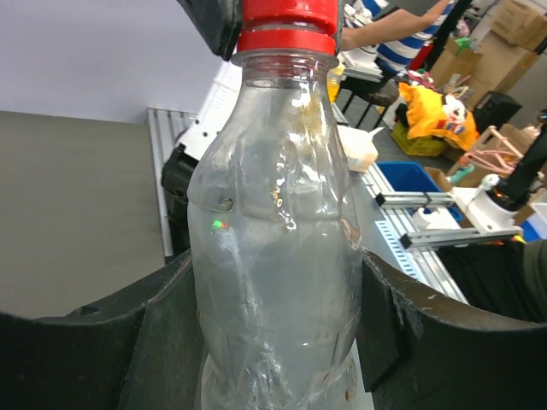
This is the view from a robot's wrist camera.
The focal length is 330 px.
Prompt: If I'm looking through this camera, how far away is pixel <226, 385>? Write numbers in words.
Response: One hundred six millimetres

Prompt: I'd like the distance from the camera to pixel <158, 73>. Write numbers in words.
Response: Six hundred ninety-five millimetres

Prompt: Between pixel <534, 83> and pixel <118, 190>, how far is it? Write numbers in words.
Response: Four thousand one hundred ninety-one millimetres

